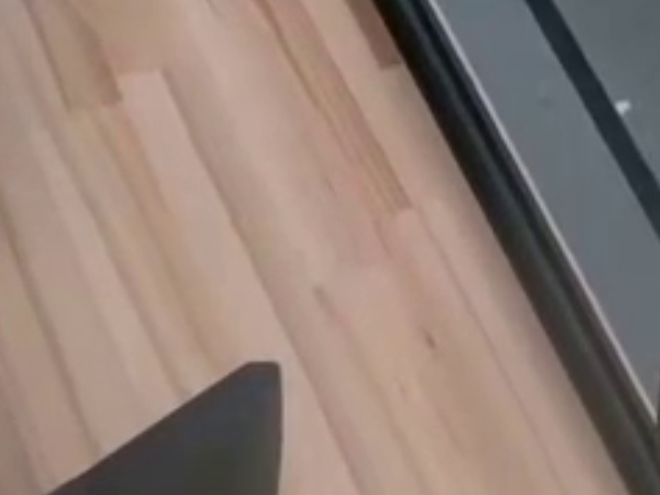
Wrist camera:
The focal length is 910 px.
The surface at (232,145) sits 43.4 cm from the camera.
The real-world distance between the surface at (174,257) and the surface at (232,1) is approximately 14.6 cm.
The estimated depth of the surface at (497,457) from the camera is 42.4 cm.
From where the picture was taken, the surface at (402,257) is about 44.5 cm away.
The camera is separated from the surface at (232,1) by 46.6 cm.
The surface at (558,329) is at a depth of 45.7 cm.
